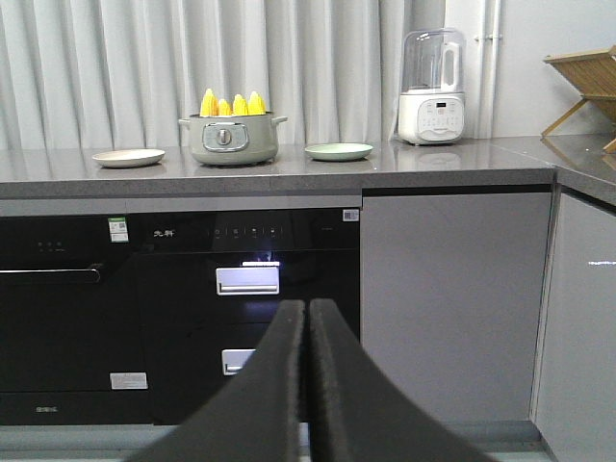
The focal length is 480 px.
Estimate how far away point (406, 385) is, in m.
1.336
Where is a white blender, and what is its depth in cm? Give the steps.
Position in the image: (430, 106)
Endpoints: (431, 30), (431, 143)
Span in the image = 143 - 30 = 113 px
Real span ≈ 36.9 cm
Depth = focal length * real span / span in the image = 480 * 36.9 / 113 = 156.7 cm
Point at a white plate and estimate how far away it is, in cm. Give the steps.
Position in the image: (356, 148)
Endpoints: (306, 152), (370, 152)
Span in the image = 370 - 306 = 64 px
Real span ≈ 18.0 cm
Depth = focal length * real span / span in the image = 480 * 18.0 / 64 = 135.0 cm
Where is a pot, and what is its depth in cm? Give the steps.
Position in the image: (223, 140)
Endpoints: (190, 140), (277, 138)
Span in the image = sqrt((277 - 190)^2 + (140 - 138)^2) = 87 px
Real span ≈ 23.4 cm
Depth = focal length * real span / span in the image = 480 * 23.4 / 87 = 129.1 cm
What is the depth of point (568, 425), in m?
1.161
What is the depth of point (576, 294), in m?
1.097
